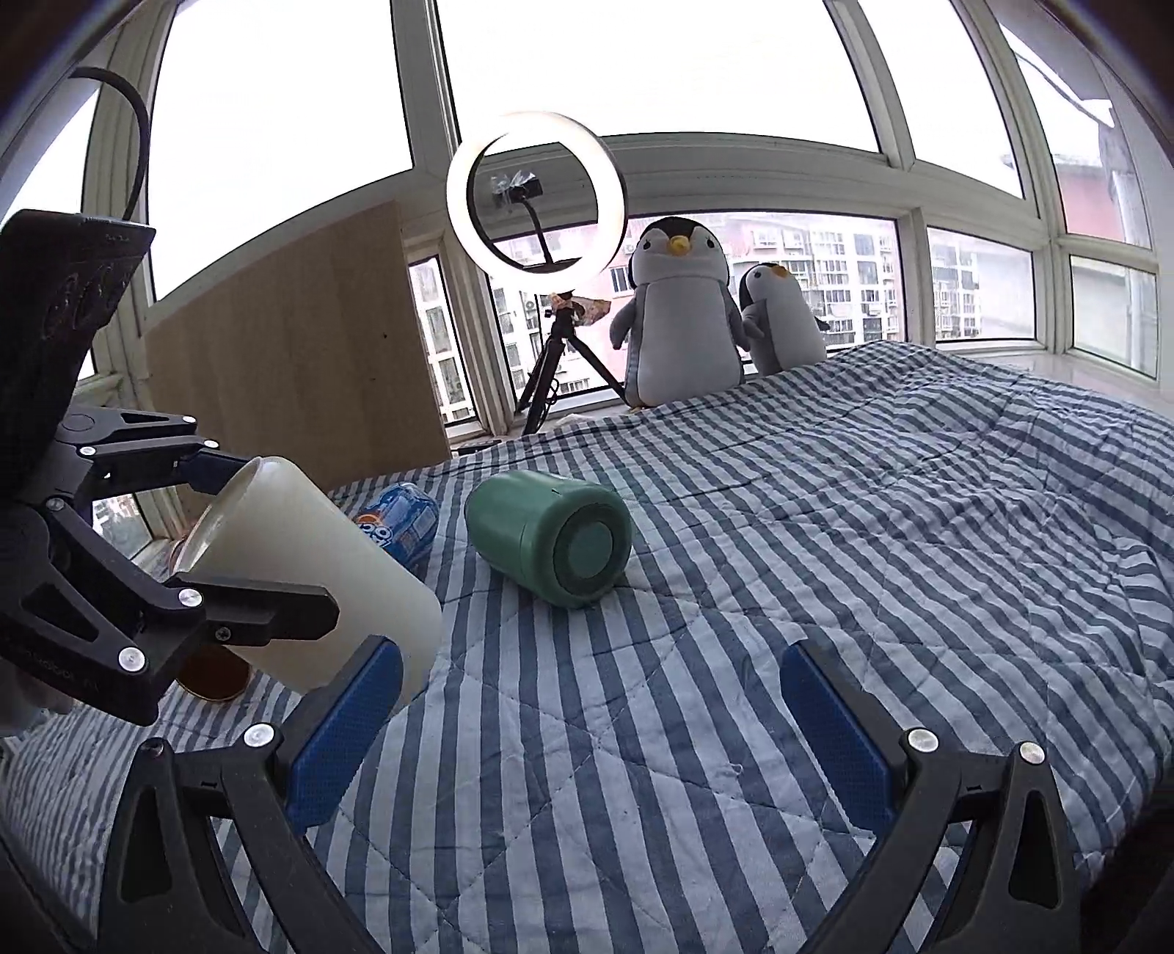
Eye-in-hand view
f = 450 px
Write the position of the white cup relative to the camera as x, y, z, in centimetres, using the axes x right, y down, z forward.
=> -7.7, 0.3, 10.3
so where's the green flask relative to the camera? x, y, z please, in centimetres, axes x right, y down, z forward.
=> -1.7, 1.3, 24.5
